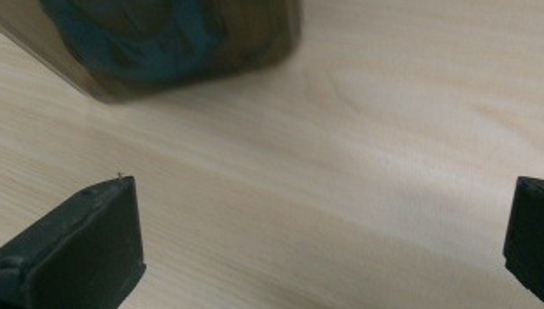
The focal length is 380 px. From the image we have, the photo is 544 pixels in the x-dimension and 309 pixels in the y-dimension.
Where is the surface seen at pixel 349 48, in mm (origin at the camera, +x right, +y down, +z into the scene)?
(40, -55, 194)

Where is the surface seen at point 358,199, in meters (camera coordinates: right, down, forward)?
(0.036, 0.019, 0.156)

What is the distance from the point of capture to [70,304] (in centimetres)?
6.3

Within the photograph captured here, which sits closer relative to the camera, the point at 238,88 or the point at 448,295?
the point at 448,295

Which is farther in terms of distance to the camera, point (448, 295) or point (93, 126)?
point (93, 126)

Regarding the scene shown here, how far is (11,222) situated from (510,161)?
22.6cm

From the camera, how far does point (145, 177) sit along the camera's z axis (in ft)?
0.594

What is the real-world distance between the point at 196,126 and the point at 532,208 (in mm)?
148

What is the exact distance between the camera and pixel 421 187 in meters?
0.153

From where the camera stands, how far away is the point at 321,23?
0.676 feet

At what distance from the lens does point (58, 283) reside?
61mm

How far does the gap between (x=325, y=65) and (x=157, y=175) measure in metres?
0.098

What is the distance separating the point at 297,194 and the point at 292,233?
17 mm

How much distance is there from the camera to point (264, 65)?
0.198 metres

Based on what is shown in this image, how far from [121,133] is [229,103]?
0.189ft

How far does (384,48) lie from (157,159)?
125 mm

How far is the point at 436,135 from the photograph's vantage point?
16.3 centimetres

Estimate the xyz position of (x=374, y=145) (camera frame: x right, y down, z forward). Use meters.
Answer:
(0.045, -0.004, 0.166)

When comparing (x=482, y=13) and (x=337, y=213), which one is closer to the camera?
(x=337, y=213)

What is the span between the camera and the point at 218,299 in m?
0.148

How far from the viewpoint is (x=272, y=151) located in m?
0.175

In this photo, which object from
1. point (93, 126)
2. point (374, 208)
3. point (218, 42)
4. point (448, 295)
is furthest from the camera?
point (93, 126)

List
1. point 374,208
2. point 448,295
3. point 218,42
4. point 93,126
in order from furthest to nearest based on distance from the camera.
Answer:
point 93,126 > point 218,42 > point 374,208 > point 448,295
